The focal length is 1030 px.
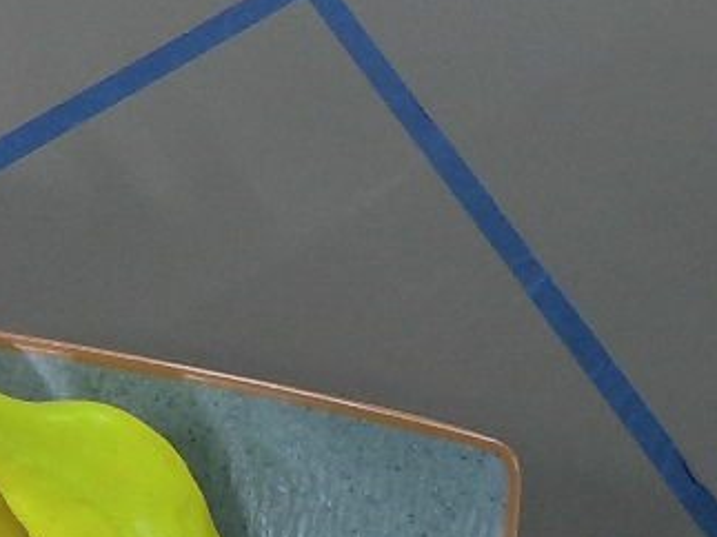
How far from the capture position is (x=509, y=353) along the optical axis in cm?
34.1

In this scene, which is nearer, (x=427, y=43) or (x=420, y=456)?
(x=420, y=456)

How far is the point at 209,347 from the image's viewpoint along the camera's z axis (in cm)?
33.8

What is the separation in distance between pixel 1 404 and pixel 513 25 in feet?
0.738

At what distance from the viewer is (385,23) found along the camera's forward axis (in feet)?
1.204

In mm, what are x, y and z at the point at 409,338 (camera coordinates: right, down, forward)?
(17, 23, 341)

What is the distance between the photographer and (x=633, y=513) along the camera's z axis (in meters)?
0.330

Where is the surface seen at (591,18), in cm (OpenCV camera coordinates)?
(8.6, -9.2, 37.1)

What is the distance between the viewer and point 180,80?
0.359m

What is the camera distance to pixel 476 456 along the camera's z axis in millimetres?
268

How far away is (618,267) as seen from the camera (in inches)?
13.74

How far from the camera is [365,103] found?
1.180 feet

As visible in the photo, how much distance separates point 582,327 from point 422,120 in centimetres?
9.0

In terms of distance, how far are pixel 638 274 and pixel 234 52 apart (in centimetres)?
16.1

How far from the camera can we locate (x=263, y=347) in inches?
13.32

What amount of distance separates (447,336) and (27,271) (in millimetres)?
139

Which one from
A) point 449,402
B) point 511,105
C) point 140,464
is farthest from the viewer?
point 511,105

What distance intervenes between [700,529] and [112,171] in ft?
0.738

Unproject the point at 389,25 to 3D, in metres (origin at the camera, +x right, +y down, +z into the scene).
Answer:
(0.011, -0.088, 0.367)

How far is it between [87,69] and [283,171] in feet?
0.254

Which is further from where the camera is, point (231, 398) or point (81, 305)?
point (81, 305)

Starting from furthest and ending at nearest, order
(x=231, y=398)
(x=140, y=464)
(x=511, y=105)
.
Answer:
(x=511, y=105) → (x=231, y=398) → (x=140, y=464)

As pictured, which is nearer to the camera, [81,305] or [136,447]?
[136,447]
